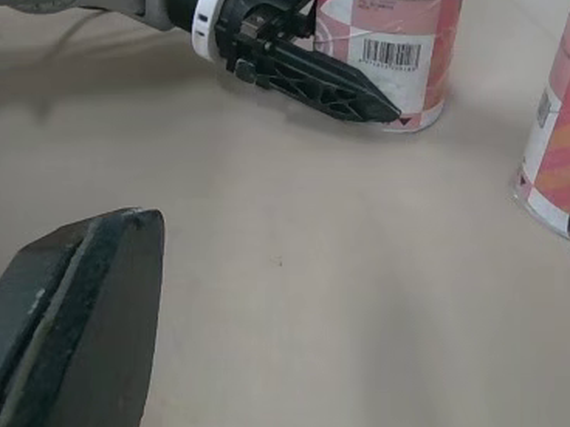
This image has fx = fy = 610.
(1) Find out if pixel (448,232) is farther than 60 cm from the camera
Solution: no
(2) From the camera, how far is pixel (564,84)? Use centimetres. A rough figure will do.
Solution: Around 23 cm.
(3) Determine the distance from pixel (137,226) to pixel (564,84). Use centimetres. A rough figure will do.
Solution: They're about 20 cm apart.
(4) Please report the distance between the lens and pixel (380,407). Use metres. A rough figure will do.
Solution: The depth is 0.19 m.
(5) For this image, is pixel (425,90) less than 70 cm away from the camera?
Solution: yes
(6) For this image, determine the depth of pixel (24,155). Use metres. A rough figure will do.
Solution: It's 0.29 m away.
